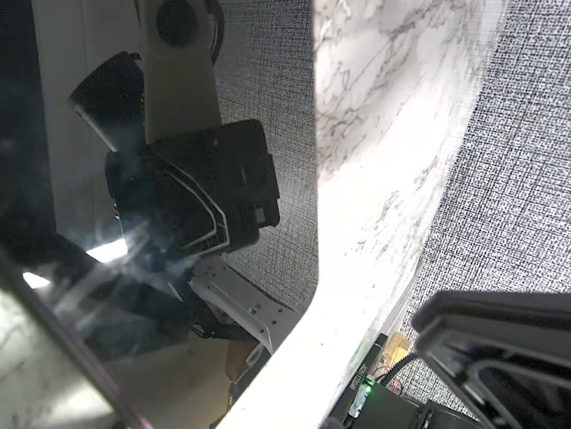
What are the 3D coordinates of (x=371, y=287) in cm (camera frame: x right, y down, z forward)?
(7.1, 6.1, 33.1)

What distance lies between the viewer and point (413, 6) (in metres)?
0.180

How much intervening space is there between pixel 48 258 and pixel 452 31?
0.279 m

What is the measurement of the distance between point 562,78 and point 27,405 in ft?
2.130

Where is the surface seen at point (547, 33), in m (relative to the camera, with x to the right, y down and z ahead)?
(0.319, -0.210, 0.535)

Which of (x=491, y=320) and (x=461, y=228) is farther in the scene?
(x=461, y=228)

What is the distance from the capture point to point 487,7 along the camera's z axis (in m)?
0.348

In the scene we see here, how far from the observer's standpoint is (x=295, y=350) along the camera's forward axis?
0.198 meters

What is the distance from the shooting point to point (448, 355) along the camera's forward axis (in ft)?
0.352

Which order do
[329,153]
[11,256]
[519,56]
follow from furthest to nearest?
1. [519,56]
2. [329,153]
3. [11,256]

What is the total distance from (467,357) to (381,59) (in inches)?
4.53

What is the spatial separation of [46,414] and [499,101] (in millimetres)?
640

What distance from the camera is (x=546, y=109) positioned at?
1.826 feet

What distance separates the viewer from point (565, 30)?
528mm

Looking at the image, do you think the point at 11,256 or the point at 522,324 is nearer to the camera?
the point at 11,256

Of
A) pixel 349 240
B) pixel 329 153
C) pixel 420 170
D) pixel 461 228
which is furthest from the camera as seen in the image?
pixel 461 228

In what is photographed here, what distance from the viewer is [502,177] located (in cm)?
59.7

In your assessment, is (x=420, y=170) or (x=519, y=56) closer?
(x=420, y=170)

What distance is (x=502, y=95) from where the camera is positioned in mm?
573

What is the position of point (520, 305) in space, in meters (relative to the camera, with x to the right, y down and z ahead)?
(0.062, 0.023, 0.109)

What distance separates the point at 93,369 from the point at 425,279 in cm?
68.1

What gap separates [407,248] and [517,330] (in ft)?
1.141

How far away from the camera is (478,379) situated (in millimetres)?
106
